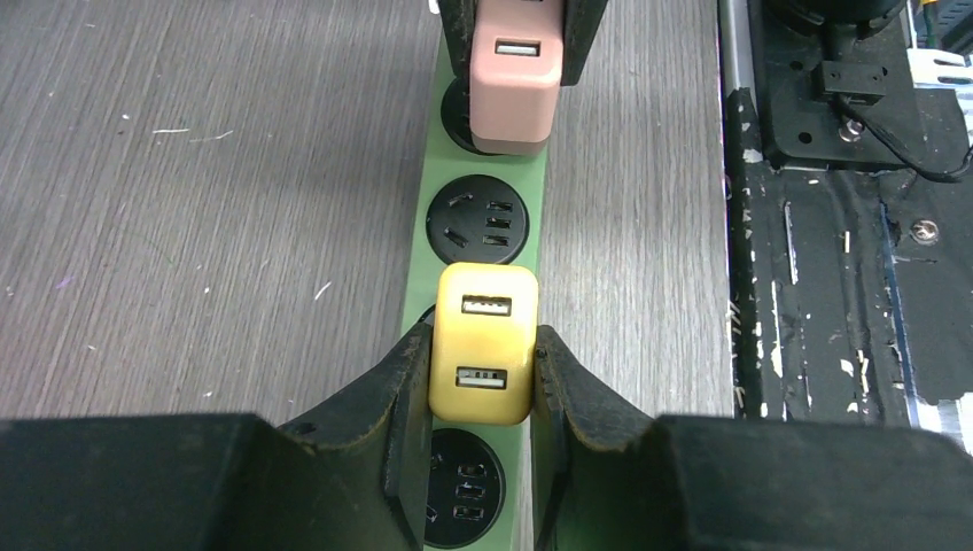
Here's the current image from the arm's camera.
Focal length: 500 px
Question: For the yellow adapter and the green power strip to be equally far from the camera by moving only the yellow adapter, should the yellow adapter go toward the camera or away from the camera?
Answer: away from the camera

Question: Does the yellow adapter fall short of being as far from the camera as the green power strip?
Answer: yes

